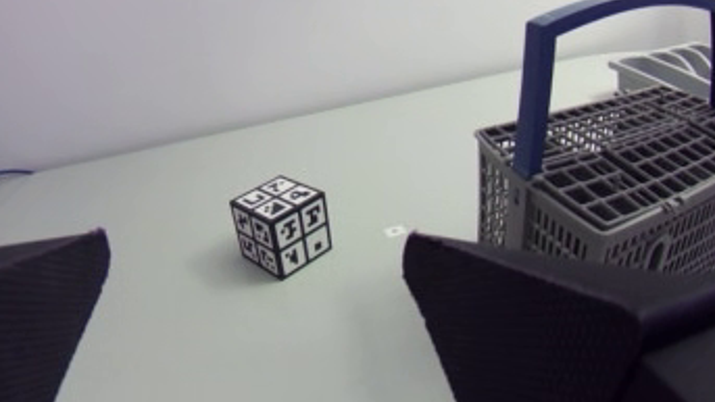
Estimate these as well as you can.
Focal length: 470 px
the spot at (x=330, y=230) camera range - 18.3 in
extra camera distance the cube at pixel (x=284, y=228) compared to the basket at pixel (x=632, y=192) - 5.9 in
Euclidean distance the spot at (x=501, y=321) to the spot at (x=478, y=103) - 27.0 in
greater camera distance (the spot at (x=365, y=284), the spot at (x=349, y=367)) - The spot at (x=365, y=284)
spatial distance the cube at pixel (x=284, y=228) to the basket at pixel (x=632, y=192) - 10.3 in
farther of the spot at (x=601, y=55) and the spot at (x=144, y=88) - The spot at (x=601, y=55)
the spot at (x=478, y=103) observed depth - 28.3 in
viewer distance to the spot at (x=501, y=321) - 3.0 in
